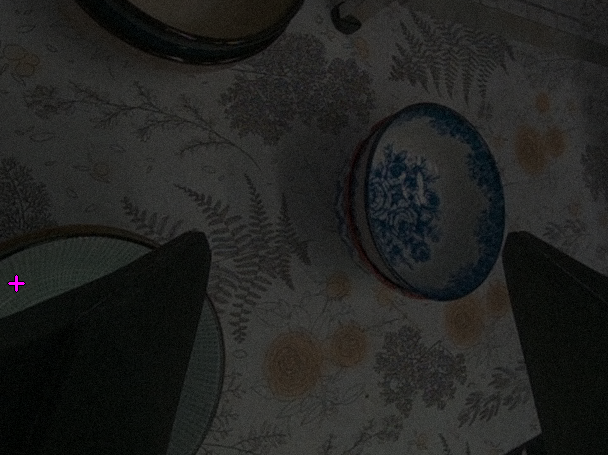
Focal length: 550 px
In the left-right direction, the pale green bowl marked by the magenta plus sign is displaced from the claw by 12.8 cm left.
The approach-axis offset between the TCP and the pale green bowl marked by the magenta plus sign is 1.5 cm.
